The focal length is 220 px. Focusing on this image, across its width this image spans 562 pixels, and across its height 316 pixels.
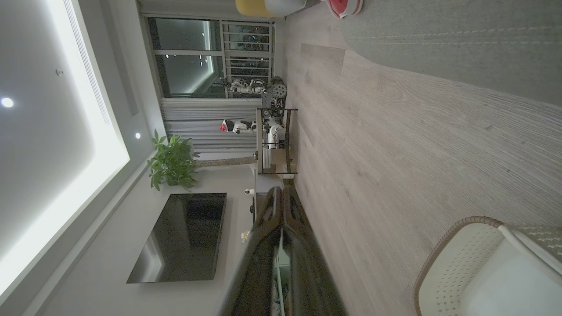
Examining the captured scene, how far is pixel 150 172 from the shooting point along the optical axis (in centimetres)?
376.5

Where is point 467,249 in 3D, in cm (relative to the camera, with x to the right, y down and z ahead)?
(35.2, 17.2, 40.5)

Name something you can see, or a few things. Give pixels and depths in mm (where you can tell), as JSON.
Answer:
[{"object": "dark TV", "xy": [184, 237], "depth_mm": 2557}, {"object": "potted plant", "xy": [171, 164], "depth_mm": 3553}, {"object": "basket", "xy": [457, 259], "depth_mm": 422}, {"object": "seat", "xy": [438, 48]}]

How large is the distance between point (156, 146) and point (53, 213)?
1.76 m

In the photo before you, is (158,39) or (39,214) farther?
(158,39)

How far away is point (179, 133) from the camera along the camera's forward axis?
405.0 cm

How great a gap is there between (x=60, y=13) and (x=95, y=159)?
1849 mm

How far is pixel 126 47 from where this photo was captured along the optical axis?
340.8cm

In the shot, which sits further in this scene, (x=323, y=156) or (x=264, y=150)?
(x=264, y=150)

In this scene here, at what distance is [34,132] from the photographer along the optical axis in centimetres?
225.7

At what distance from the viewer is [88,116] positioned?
9.735 ft

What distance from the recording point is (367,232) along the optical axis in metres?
1.00

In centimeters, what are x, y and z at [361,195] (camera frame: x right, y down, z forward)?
(38.7, 18.2, 105.4)

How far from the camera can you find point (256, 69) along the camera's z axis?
12.820 ft

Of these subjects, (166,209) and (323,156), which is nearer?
(323,156)

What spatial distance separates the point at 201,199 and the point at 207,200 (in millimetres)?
105

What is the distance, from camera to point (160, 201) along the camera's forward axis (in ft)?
10.46

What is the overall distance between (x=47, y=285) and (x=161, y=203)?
1388 millimetres
